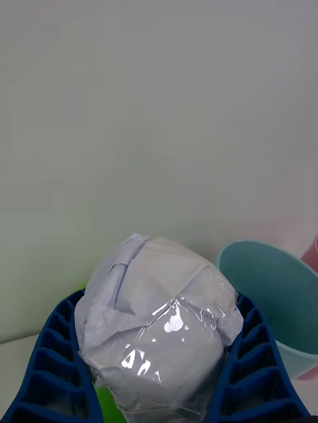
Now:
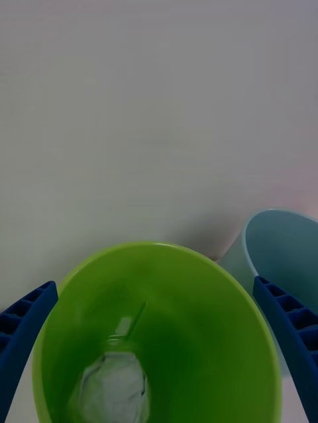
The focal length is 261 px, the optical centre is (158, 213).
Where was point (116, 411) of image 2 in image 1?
out of view
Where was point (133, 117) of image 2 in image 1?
[123, 162]
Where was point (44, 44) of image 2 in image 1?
[55, 110]
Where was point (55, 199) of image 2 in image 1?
[54, 231]
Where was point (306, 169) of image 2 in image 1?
[275, 203]
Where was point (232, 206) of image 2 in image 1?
[212, 236]
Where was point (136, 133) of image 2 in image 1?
[125, 175]
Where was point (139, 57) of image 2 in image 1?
[128, 118]
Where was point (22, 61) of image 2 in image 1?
[37, 122]
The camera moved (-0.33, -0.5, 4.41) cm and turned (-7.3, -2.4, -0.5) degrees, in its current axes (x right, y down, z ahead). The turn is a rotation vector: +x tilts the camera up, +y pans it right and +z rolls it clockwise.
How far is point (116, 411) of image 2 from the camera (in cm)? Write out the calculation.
Match in image 1: out of view, so can't triangulate
Depth by eye ≈ 30.7 cm
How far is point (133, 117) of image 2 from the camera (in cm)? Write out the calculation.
Match in image 1: (123, 162)
Lens distortion: small
Without the rotation = (123, 162) rotated by (7.3, 2.4, 0.5) degrees = (134, 126)
Shift in y = 126 − 117 = 9 px, too small to triangulate
Depth by eye ≈ 24.7 cm
